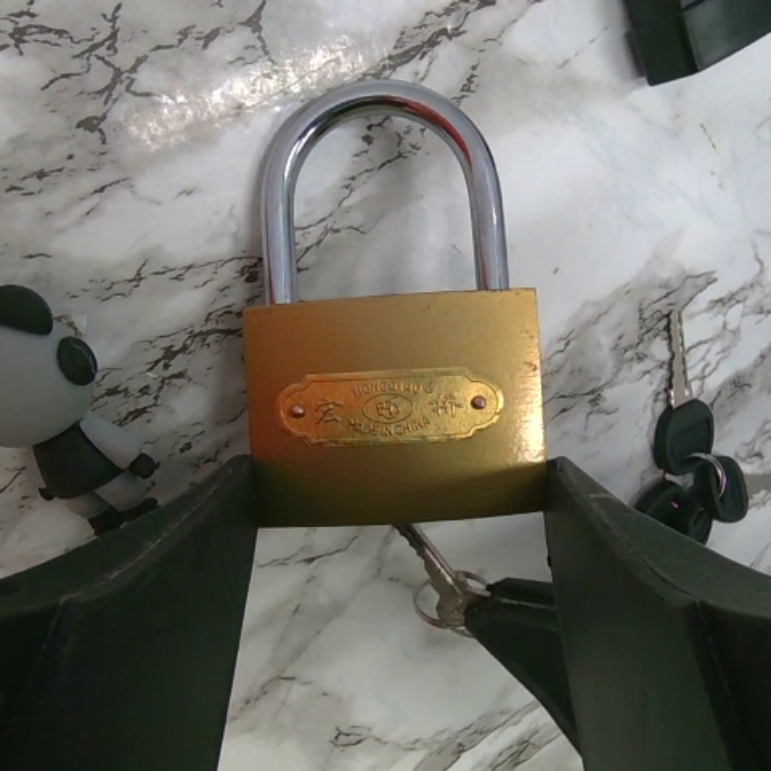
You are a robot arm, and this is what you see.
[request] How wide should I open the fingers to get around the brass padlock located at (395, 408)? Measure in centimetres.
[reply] 6.2 cm
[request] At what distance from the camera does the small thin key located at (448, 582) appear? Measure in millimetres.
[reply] 161 mm
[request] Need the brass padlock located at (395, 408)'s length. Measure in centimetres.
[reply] 10.0 cm
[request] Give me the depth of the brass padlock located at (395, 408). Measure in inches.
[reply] 5.3 in
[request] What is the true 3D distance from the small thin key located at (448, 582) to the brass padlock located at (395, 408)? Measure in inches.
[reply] 2.1 in
